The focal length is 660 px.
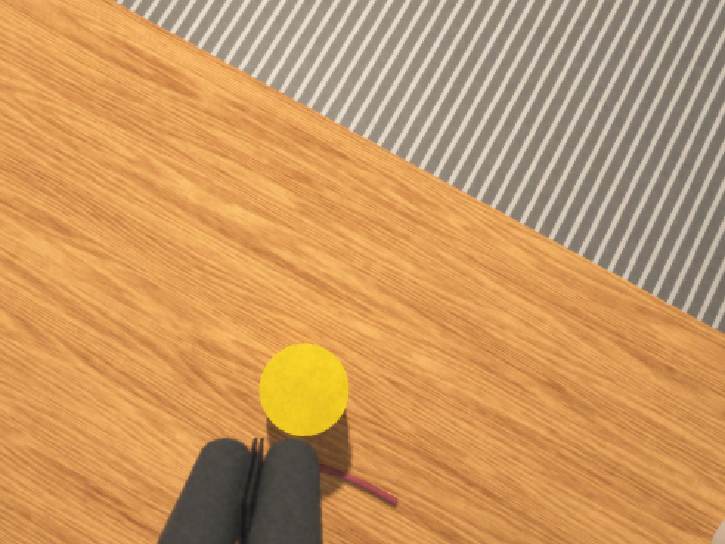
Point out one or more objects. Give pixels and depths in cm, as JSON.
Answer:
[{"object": "cylinder", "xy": [304, 389], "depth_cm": 42.5}]

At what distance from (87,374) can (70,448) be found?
2.10 inches

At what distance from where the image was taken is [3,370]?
0.471m

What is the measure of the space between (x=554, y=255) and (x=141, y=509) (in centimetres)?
36.1

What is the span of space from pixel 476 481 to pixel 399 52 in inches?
35.58

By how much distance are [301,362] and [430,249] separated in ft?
0.481

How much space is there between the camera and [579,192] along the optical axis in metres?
1.197

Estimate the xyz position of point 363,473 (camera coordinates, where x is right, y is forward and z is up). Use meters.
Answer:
(0.001, 0.485, -0.146)

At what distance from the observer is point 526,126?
1.206 m

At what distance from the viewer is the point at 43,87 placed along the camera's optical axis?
19.77 inches

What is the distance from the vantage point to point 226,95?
51.5 cm

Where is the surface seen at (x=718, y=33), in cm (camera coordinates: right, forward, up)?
(66.7, 126.6, 44.9)

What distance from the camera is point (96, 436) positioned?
471 millimetres

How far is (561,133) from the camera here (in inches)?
47.62

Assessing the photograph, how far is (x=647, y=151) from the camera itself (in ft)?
4.001
